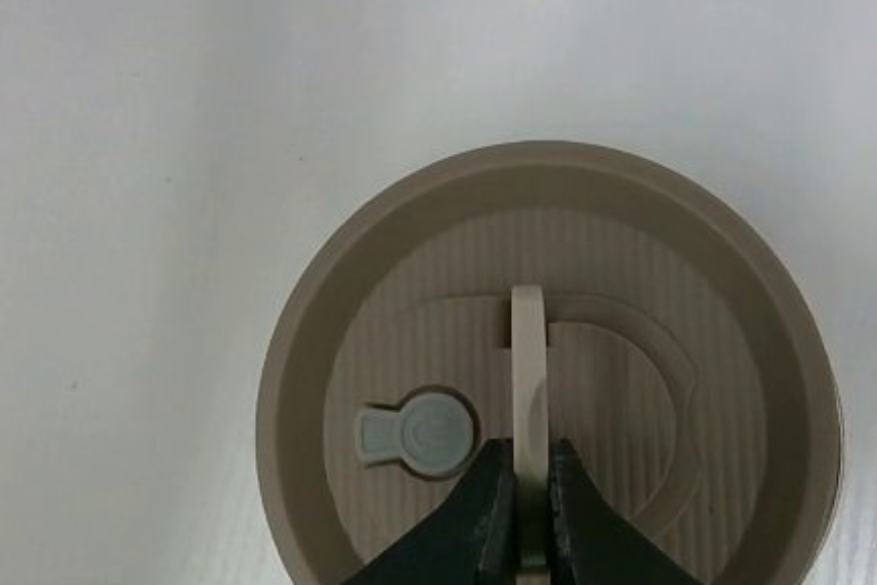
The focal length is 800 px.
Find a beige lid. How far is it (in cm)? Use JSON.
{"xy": [687, 366], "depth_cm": 14.9}
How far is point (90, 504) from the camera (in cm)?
25.0
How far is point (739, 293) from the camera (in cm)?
14.8
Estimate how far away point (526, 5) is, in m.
0.243
